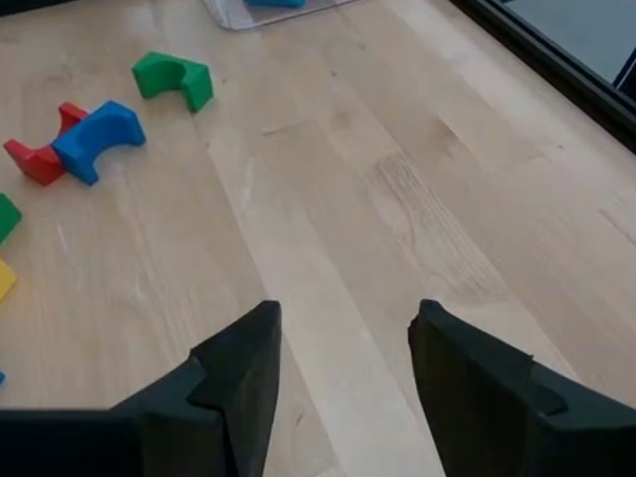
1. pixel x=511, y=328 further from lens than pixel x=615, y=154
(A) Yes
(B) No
B
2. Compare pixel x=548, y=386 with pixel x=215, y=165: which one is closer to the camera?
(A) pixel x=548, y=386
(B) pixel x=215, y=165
A
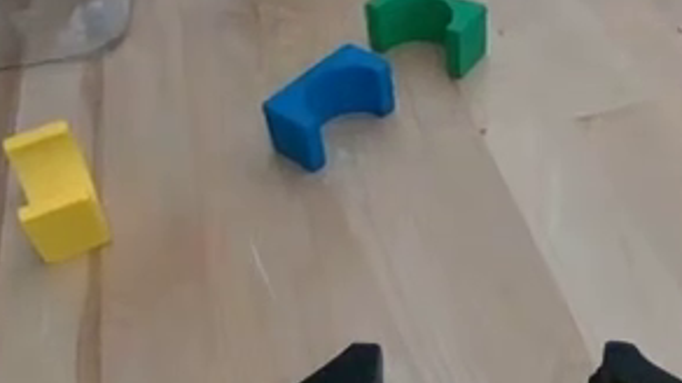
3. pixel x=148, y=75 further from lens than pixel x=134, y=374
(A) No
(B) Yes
B
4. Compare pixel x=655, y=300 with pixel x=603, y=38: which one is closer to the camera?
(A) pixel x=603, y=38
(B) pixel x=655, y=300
B
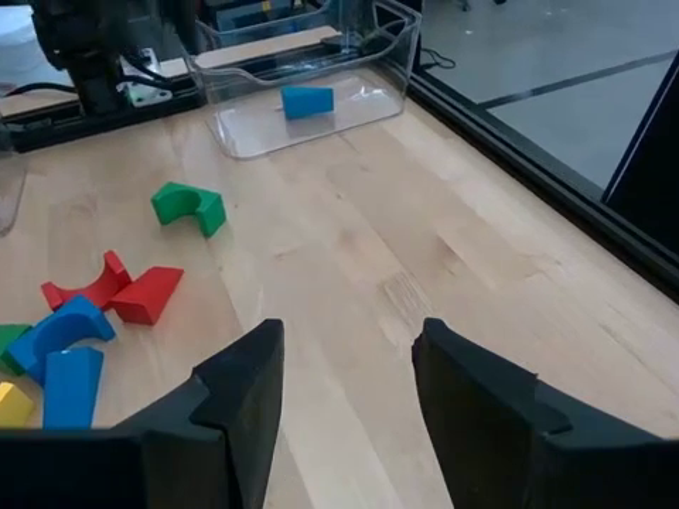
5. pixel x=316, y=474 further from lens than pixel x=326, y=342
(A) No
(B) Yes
A
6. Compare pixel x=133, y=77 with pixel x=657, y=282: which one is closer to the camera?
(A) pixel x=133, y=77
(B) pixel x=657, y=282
B
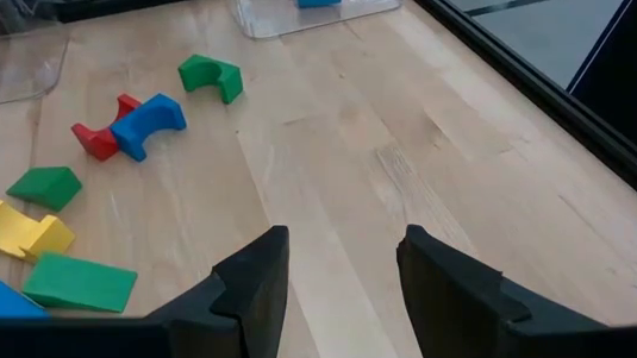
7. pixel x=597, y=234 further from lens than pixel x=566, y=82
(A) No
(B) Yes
A
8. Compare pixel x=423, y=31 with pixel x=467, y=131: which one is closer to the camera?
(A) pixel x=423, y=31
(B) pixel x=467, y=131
B
